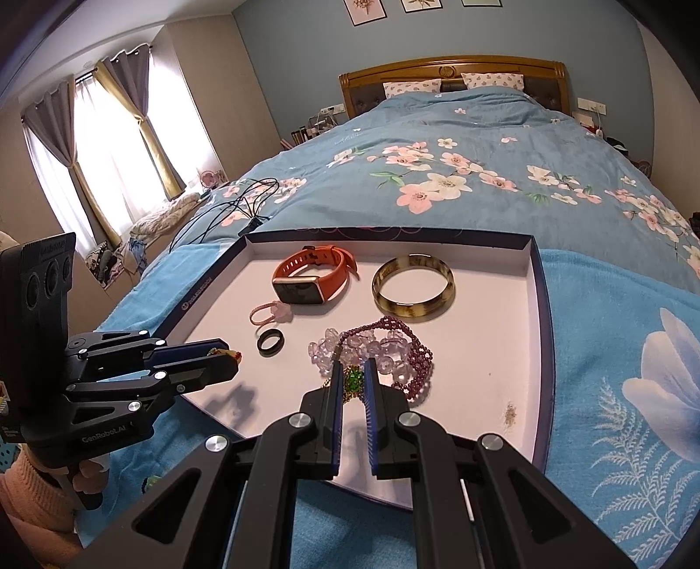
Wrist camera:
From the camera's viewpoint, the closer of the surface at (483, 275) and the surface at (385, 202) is the surface at (483, 275).
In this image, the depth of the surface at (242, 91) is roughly 185.6 cm.
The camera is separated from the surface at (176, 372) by 12.7 cm.
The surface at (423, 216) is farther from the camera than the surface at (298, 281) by 18.7 cm.
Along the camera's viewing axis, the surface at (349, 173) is 53.2 cm out.
